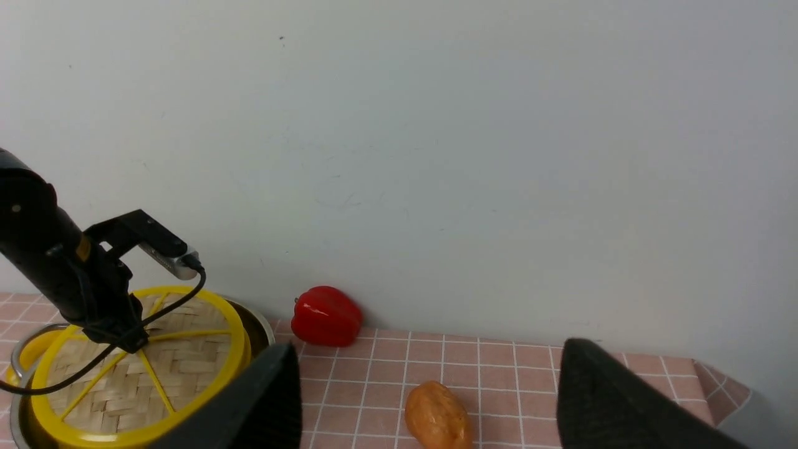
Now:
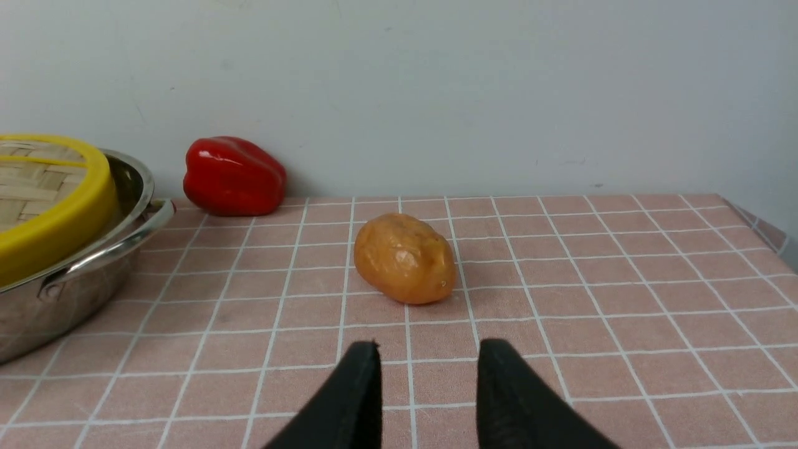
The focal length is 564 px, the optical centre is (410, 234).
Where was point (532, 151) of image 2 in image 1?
[547, 314]
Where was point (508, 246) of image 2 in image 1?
[518, 400]
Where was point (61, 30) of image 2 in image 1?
[213, 215]
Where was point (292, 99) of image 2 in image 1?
[369, 266]
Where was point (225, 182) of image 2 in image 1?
[319, 326]
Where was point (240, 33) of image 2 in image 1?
[336, 226]
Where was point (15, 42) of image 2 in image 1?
[180, 218]
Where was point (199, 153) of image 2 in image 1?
[303, 305]
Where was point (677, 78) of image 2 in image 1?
[661, 279]
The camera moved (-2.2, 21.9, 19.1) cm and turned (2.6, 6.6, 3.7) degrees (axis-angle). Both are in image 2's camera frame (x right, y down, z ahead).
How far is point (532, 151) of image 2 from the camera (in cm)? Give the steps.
Match in image 1: (547, 314)
Lens distortion: small
Corrected for the turn = (547, 314) rotated by (-2.6, -6.6, -3.7) degrees = (486, 331)
Parallax in y = 331 - 151 = 180 px
Pixels from centre = 331 - 234 = 97 px
Depth = (focal length * move down - pixels from centre * move ahead) / parallax = (564 * 21.9 - 97 * 19.1) / 180 = (12351.6 - 1852.7) / 180 = 10498.9 / 180 = 58.3 cm
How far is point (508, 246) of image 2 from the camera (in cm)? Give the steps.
Match in image 1: (518, 400)
Lens distortion: small
Corrected for the turn = (518, 400) rotated by (-2.6, -6.6, -3.7) degrees = (464, 420)
Parallax in y = 420 - 246 = 174 px
Pixels from centre = 420 - 234 = 186 px
Depth = (focal length * move down - pixels from centre * move ahead) / parallax = (564 * 21.9 - 186 * 19.1) / 174 = (12351.6 - 3552.6) / 174 = 8799 / 174 = 50.6 cm
